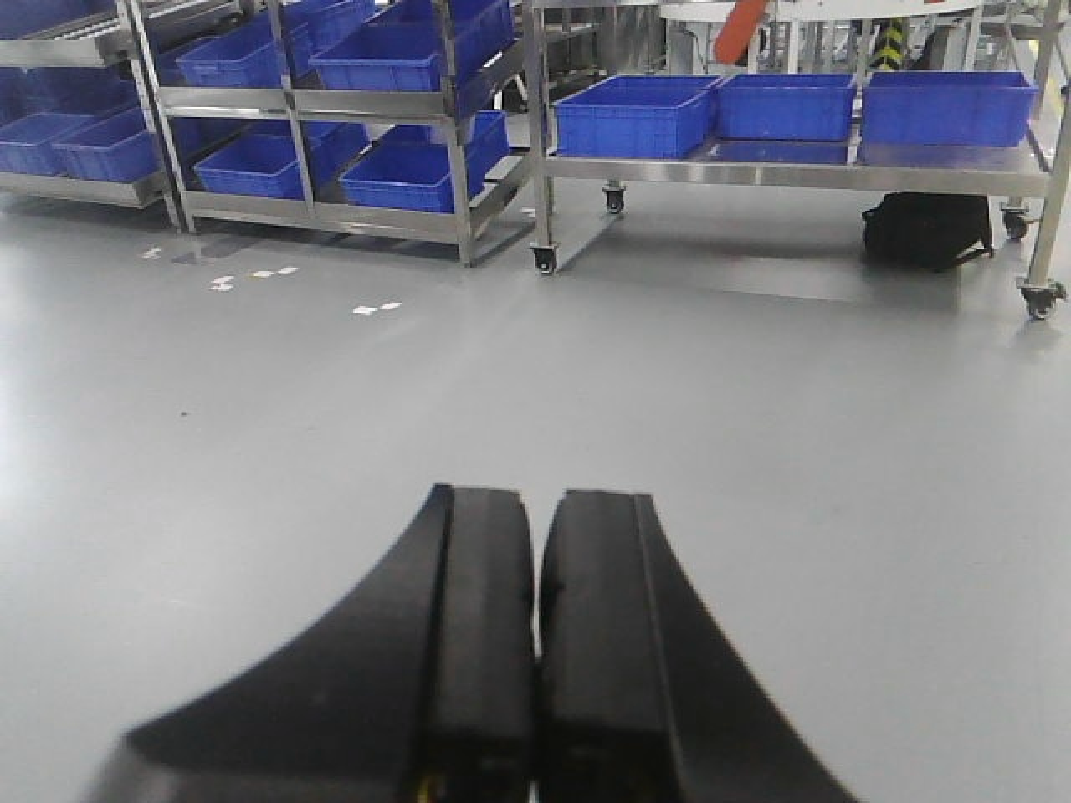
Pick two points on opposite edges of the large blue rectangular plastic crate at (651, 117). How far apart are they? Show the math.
Actual size ~ 48.6 cm
Edges: (556, 114), (710, 119)
Apparent size = sqrt((710 - 556)**2 + (119 - 114)**2) = 154 px
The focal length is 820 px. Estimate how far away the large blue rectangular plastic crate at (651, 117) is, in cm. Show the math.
Distance from the camera = focal length * actual size / apparent size = 820 * 48.6 / 154 = 258.8 cm
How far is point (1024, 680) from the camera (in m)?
1.172
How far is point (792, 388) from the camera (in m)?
1.922
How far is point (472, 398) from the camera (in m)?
1.965
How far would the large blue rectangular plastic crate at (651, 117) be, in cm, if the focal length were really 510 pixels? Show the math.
Distance from the camera = focal length * actual size / apparent size = 510 * 48.6 / 154 = 160.9 cm
